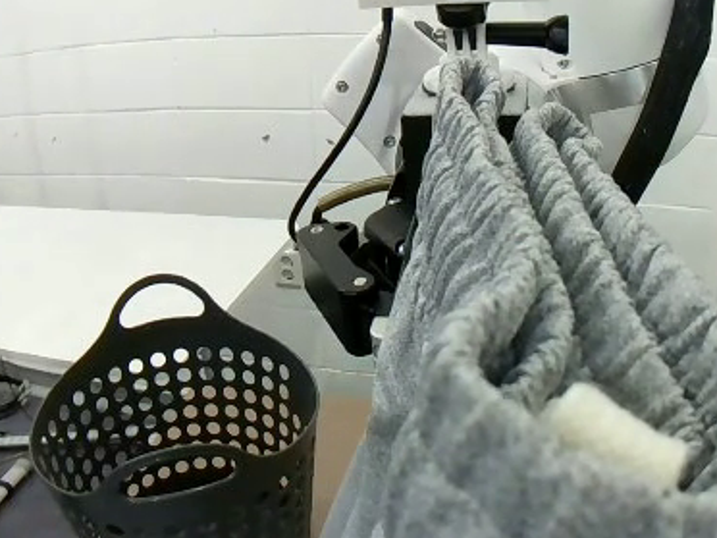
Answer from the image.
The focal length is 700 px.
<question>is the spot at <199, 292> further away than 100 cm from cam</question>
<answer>no</answer>
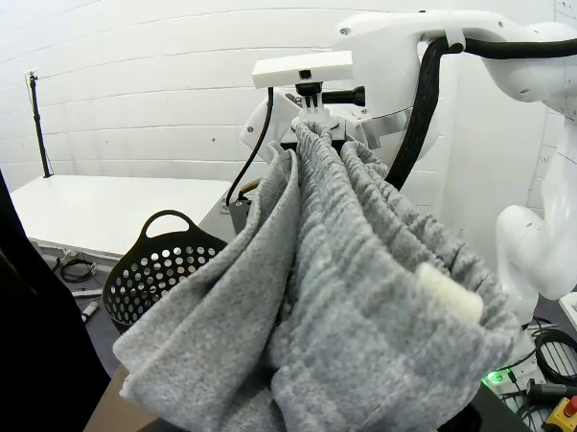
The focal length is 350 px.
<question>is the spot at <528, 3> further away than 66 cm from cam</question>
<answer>yes</answer>
